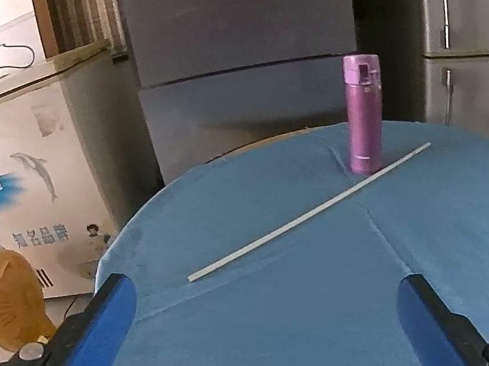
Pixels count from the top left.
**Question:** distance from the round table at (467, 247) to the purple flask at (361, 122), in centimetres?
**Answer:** The distance is about 28.0 centimetres.

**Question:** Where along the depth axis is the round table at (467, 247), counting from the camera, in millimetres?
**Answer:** Approximately 433 millimetres.

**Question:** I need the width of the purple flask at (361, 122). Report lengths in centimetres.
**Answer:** About 6.2 centimetres.

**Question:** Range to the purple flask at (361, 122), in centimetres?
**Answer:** That's 60.0 centimetres.

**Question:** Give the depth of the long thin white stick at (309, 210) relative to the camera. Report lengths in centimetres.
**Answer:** Around 57.1 centimetres.

